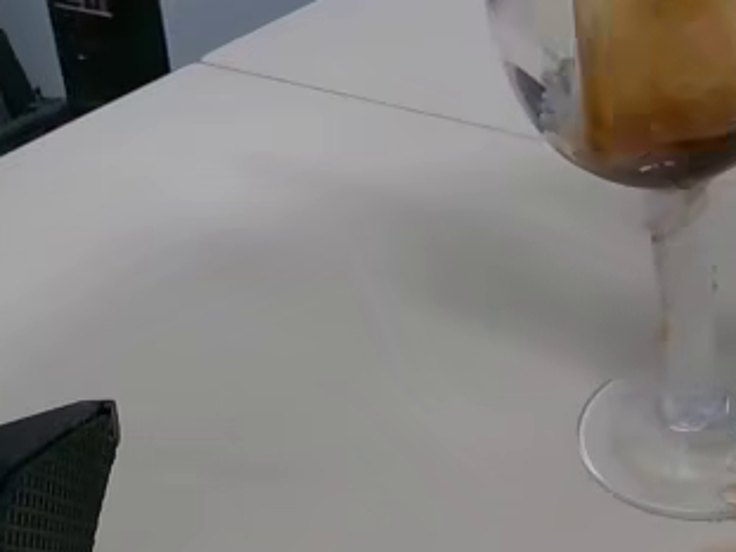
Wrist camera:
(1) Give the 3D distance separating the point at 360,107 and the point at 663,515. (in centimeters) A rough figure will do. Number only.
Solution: 35
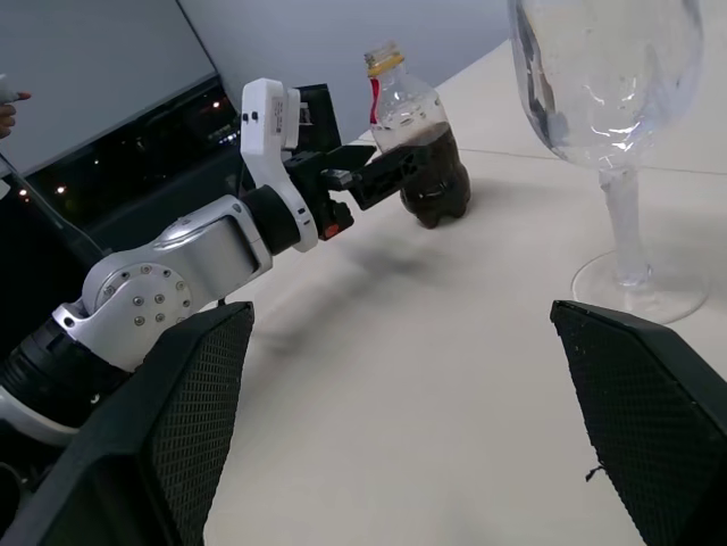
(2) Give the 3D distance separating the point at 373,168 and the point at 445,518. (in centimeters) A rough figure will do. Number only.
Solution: 22
